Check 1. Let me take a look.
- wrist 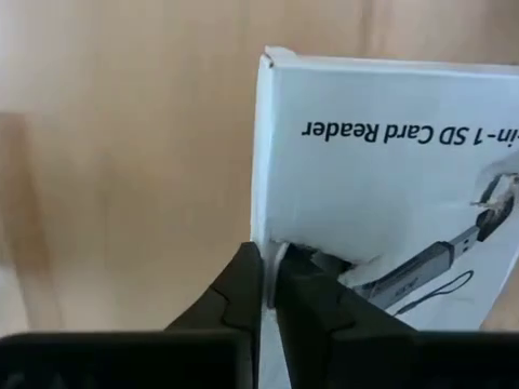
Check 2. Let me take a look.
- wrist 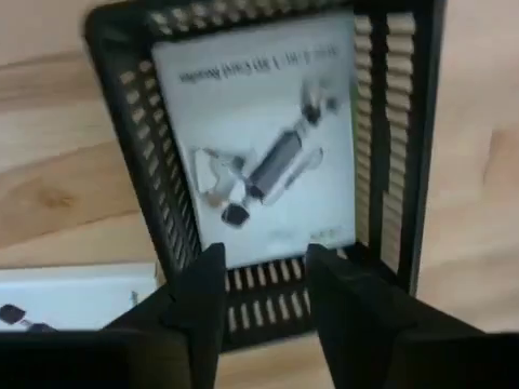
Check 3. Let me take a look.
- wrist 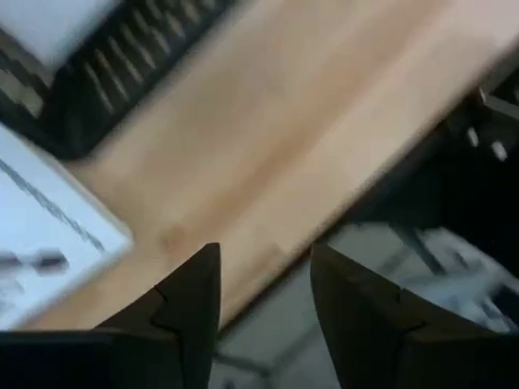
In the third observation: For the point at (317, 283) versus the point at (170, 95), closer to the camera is the point at (317, 283).
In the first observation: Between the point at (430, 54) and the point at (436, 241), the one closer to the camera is the point at (436, 241).
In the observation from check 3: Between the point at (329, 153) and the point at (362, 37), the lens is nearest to the point at (362, 37).
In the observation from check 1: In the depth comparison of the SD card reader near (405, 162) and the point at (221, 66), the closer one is the SD card reader near (405, 162).
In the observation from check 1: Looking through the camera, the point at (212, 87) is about 0.17 m away.
